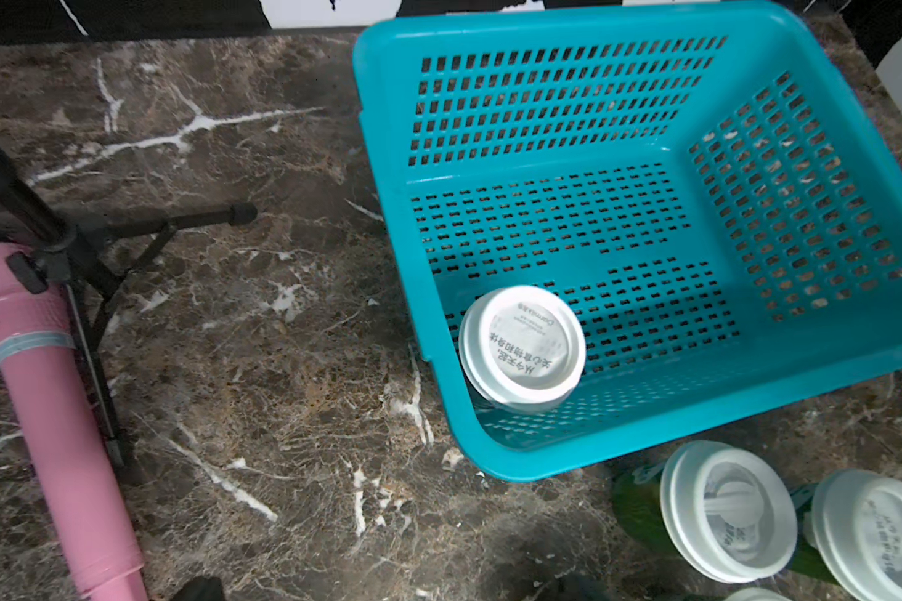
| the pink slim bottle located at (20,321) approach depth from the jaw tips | 157 mm |
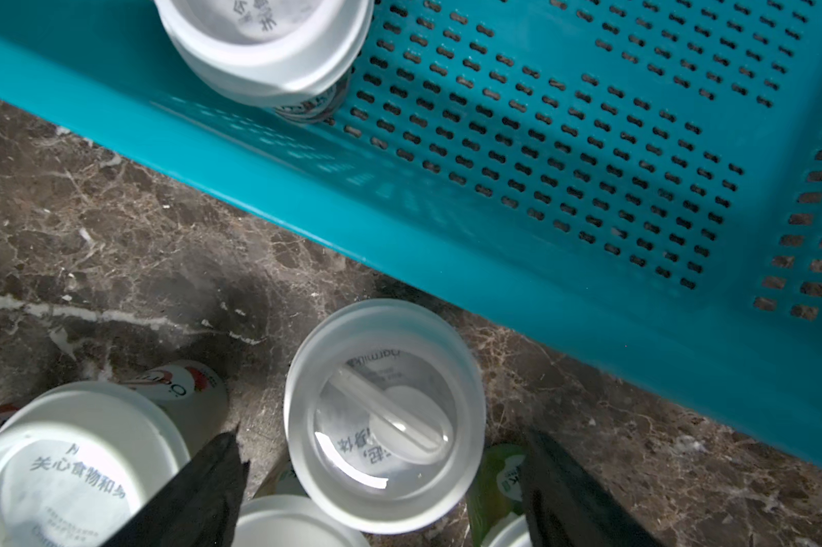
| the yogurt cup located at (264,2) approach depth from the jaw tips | 73 mm |
